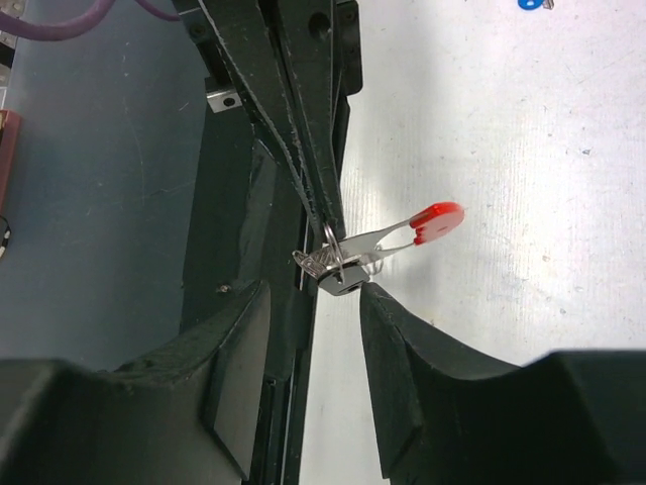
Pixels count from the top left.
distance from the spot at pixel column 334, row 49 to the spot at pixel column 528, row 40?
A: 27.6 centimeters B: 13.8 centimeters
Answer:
A: 27.6 centimeters
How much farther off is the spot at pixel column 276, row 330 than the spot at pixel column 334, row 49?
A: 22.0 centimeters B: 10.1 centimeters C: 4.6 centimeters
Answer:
A: 22.0 centimeters
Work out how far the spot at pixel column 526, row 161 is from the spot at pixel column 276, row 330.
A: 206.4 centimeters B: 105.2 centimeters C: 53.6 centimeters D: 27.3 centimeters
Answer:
D: 27.3 centimeters
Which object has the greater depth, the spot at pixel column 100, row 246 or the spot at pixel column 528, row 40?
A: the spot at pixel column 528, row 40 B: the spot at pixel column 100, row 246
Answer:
B: the spot at pixel column 100, row 246
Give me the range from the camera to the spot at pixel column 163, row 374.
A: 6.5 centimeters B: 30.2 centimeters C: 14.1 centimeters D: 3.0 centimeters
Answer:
A: 6.5 centimeters
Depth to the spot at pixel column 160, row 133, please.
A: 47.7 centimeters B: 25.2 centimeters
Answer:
A: 47.7 centimeters
